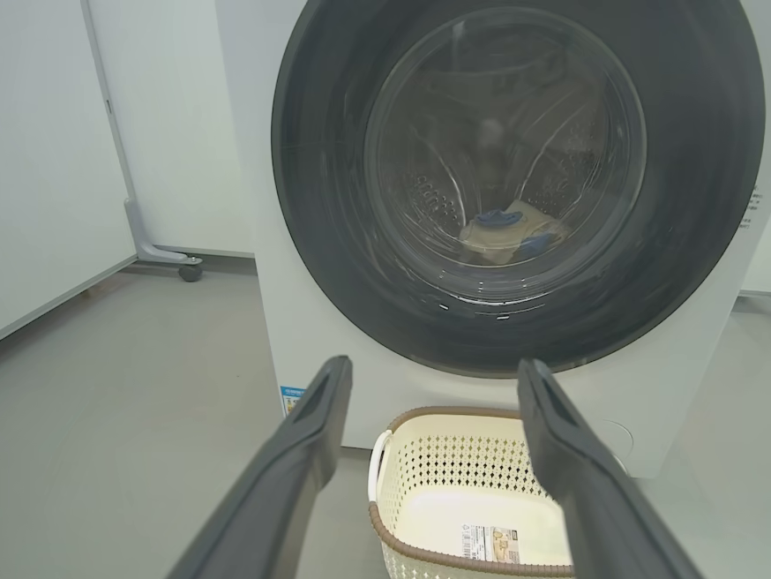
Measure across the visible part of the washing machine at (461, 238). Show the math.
Actual size ≈ 57.3 cm
Opposite edges: (256, 238), (757, 238)
Apparent size = 757 - 256 = 501 px
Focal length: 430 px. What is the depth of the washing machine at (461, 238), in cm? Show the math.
Distance from the camera = focal length × actual size / apparent size = 430 × 57.3 / 501 = 49.2 cm
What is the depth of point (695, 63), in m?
0.373
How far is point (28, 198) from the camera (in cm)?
88.3
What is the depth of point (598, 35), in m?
0.397
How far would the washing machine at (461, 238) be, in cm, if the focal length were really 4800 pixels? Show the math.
Distance from the camera = focal length × actual size / apparent size = 4800 × 57.3 / 501 = 549.0 cm
